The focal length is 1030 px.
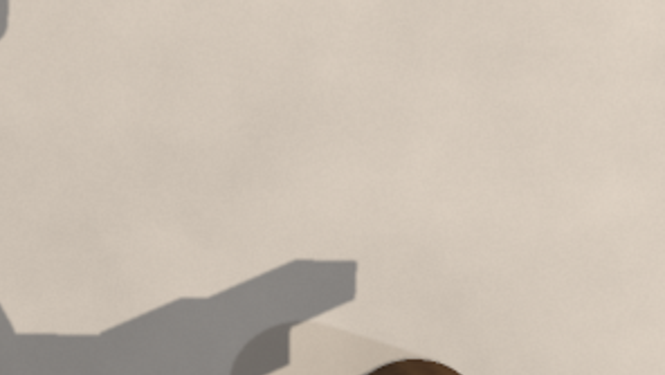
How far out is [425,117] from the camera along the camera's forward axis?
238 millimetres

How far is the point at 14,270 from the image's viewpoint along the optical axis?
0.25 meters

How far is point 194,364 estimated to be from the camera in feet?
0.85

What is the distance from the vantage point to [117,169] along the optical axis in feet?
0.79

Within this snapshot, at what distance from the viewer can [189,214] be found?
0.24 metres

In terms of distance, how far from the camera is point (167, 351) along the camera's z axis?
10.18 inches

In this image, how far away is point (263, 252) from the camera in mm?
249

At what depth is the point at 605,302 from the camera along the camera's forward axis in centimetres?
25.5
